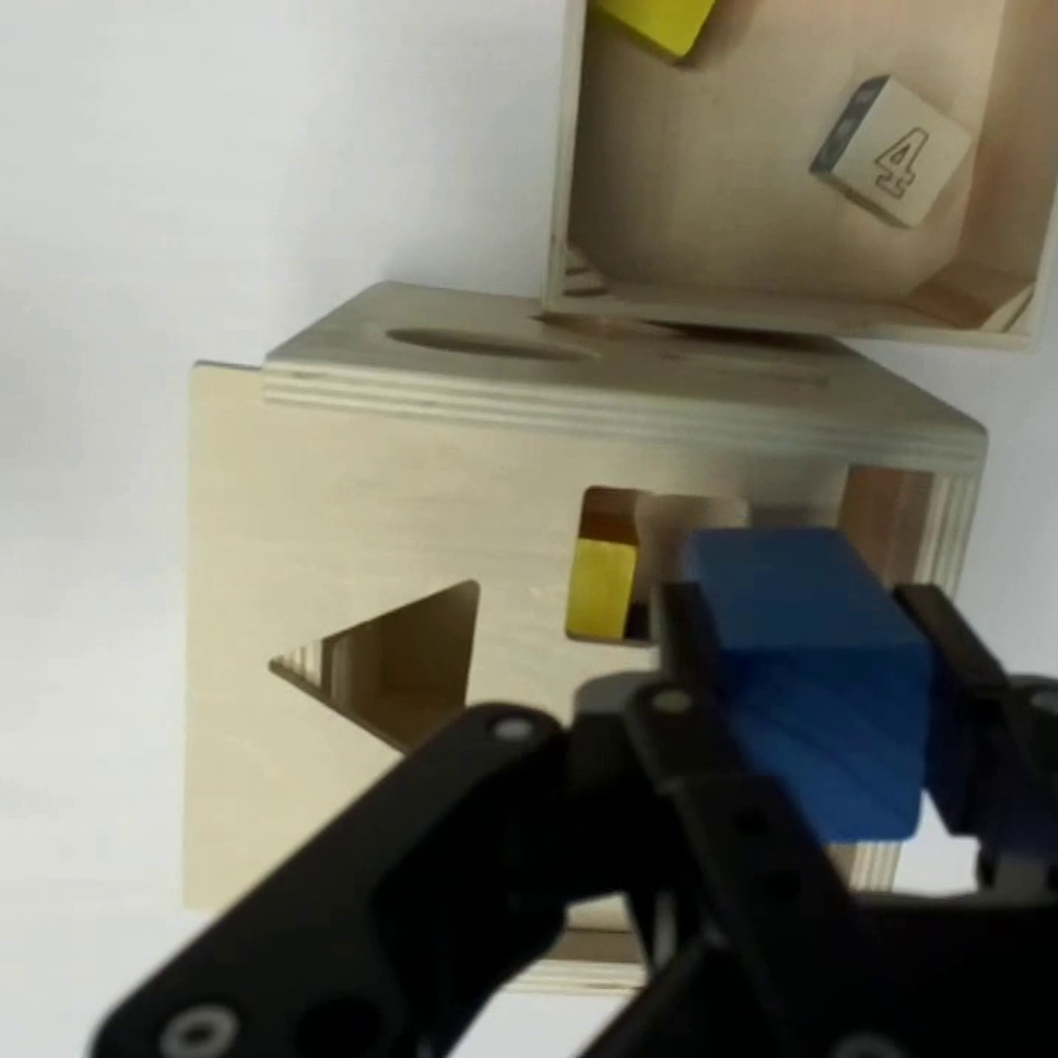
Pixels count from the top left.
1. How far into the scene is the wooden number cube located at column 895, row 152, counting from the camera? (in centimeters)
30 cm
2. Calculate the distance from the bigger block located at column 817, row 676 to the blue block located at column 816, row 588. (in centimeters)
2 cm
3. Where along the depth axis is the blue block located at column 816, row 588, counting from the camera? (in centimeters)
16 cm
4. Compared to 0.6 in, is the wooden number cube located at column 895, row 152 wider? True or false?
true
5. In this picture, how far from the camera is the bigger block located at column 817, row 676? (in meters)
0.14 m
